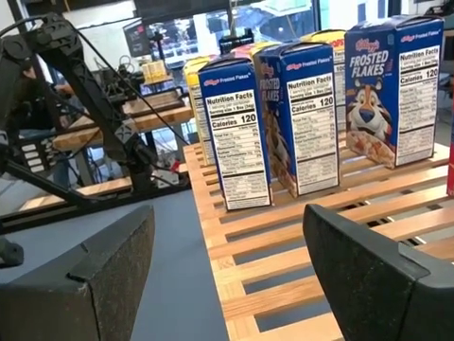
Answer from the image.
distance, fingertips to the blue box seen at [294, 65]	16.3 cm
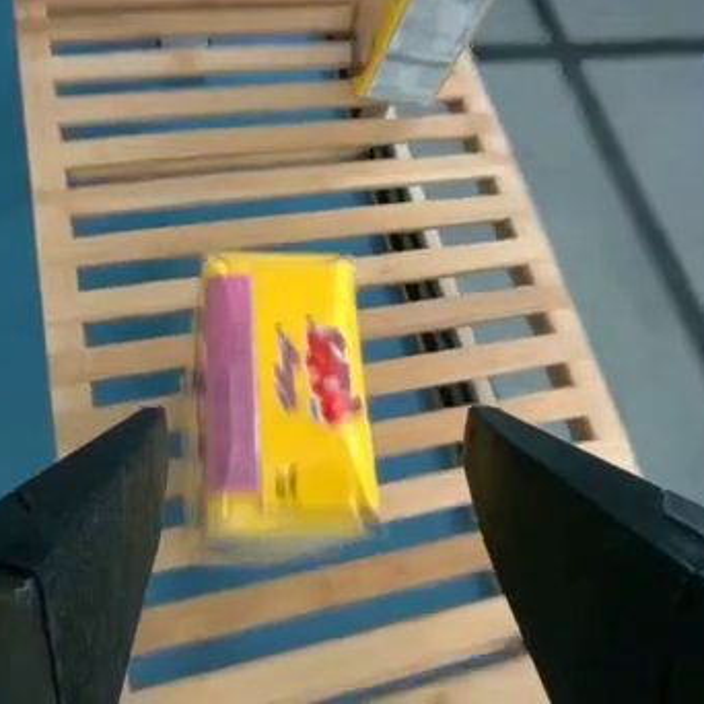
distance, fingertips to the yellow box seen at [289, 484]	5.2 cm
